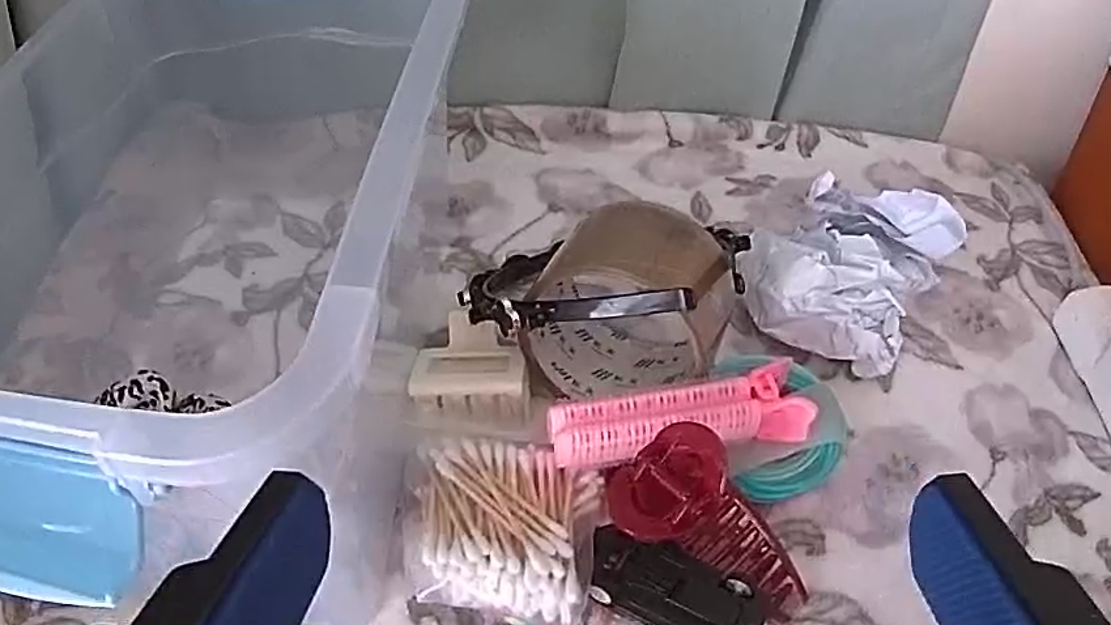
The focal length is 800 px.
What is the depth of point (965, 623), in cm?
8.9
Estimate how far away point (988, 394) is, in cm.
37.5
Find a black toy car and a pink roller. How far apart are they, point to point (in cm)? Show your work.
Black toy car: at (665, 589), depth ≈ 27.4 cm
Pink roller: at (745, 405), depth ≈ 30.6 cm
Offset in the image plane ≈ 7.0 cm
Depth offset = 30.6 - 27.4 = 3.2 cm
Distance = √(offset in the image plane² + depth offset²) = √(7.0² + 3.2²) = 7.7 cm
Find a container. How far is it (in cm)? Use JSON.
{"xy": [186, 182], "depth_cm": 44.5}
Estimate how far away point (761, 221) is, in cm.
46.1
